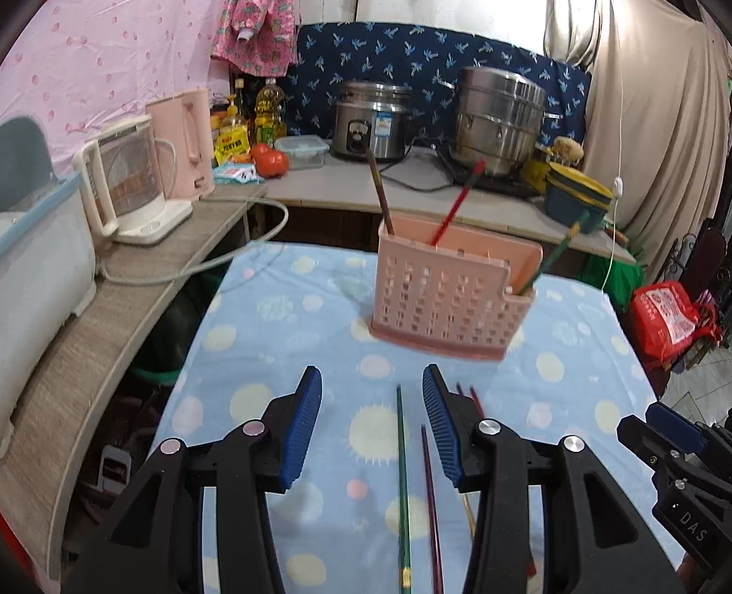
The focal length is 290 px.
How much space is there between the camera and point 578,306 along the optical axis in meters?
0.45

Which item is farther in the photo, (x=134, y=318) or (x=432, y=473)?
(x=134, y=318)

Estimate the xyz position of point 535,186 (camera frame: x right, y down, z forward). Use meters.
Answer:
(0.594, -0.390, 0.853)

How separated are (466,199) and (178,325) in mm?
745

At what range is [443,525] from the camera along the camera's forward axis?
20.2 cm

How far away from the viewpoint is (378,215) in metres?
0.71

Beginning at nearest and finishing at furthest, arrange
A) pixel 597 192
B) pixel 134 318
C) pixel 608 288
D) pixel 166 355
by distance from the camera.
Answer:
1. pixel 134 318
2. pixel 166 355
3. pixel 597 192
4. pixel 608 288

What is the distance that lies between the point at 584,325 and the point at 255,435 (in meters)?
0.54

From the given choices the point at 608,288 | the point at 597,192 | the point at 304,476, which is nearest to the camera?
the point at 304,476

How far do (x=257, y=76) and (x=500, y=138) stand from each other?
934mm

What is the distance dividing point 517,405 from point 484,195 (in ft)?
2.06

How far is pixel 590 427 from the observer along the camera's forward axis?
26.7 cm

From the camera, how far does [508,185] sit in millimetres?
744

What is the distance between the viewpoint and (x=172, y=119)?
395 mm

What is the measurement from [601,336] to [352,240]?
66.1cm

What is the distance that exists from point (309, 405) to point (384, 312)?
25.6 cm

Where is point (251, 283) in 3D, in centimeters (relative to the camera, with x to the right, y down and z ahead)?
(-18.3, -2.2, 44.1)

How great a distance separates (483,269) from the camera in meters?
0.28

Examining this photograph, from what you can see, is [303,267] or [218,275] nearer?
[303,267]

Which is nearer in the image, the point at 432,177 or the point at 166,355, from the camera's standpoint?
the point at 166,355

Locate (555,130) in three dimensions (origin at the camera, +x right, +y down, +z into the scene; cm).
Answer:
(73.9, -65.3, 82.7)

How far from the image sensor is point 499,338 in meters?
0.33

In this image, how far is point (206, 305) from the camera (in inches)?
25.10
